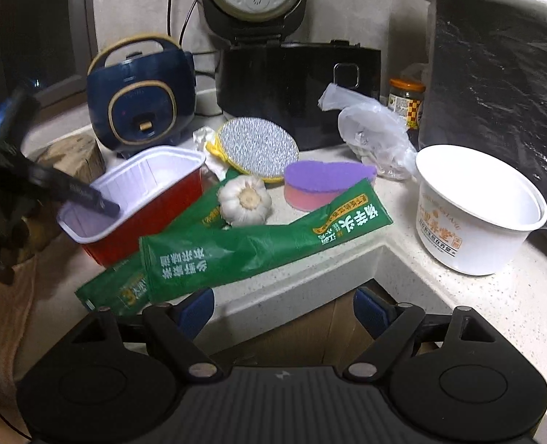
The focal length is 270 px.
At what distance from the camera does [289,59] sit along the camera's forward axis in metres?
0.328

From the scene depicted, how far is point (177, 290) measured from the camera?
0.208m

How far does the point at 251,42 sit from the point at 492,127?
51.7cm

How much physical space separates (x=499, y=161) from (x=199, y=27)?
0.658 metres

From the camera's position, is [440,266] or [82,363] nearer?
[82,363]

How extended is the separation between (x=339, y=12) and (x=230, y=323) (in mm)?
687

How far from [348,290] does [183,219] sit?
0.596 feet

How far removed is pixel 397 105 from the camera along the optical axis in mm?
402

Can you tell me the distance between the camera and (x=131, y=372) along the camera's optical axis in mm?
49

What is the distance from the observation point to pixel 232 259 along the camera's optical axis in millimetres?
226

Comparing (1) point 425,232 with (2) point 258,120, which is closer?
(1) point 425,232

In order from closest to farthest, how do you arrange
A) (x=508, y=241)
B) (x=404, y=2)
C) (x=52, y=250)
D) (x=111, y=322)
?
(x=111, y=322) → (x=508, y=241) → (x=52, y=250) → (x=404, y=2)

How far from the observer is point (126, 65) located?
13.30 inches

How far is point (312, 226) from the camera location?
254 millimetres

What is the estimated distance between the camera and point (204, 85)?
61.8 centimetres

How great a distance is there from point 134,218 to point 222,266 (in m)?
0.095

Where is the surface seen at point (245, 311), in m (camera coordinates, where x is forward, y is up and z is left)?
(0.208, -0.071, 0.022)

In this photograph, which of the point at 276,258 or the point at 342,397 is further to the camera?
the point at 276,258

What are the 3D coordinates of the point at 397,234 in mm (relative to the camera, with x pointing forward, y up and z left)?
(261, -12, -127)

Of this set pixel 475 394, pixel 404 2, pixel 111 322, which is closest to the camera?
pixel 475 394

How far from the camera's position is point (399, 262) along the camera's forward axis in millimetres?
235

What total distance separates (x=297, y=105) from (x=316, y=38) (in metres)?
0.419

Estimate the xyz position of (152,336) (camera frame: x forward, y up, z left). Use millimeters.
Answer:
(72, -35, 37)
